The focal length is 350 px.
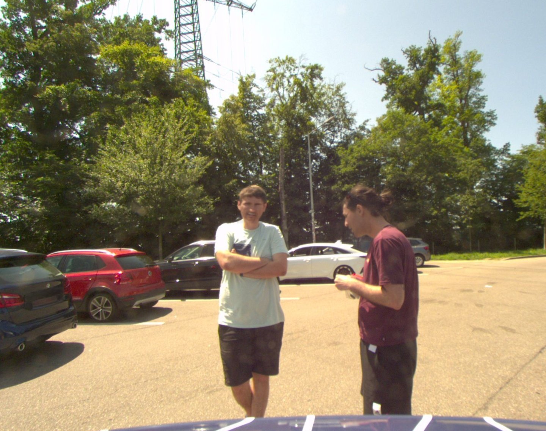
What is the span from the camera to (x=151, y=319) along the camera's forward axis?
790cm

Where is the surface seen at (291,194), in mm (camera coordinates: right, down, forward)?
(1721, -1667, 27613)

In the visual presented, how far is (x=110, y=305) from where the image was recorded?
7056 mm

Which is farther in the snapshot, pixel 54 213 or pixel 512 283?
pixel 54 213

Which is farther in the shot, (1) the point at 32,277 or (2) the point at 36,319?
(1) the point at 32,277

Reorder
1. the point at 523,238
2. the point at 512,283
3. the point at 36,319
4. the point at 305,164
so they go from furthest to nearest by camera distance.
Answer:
1. the point at 523,238
2. the point at 305,164
3. the point at 512,283
4. the point at 36,319

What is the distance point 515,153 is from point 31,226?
4831 centimetres

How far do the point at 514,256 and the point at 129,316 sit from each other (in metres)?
21.9

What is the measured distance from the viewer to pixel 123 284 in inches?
288

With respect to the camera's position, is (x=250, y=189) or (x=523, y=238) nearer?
(x=250, y=189)

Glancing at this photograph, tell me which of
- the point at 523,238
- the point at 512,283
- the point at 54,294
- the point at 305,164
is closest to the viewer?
the point at 54,294

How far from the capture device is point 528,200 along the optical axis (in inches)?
984

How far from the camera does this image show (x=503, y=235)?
3217cm

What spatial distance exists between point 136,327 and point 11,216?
17.1 meters

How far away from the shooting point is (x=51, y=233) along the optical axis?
21416mm

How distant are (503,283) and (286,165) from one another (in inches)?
813

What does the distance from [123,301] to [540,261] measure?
2136 centimetres

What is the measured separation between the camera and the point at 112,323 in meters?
7.07

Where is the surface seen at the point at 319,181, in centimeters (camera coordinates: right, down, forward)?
(396, -272, 2783)

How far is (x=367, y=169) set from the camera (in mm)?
27485

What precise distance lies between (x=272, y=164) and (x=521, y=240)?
25.4 meters

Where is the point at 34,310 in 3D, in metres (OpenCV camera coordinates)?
(-3.20, 1.32, 5.05)

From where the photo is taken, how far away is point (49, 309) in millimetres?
5146
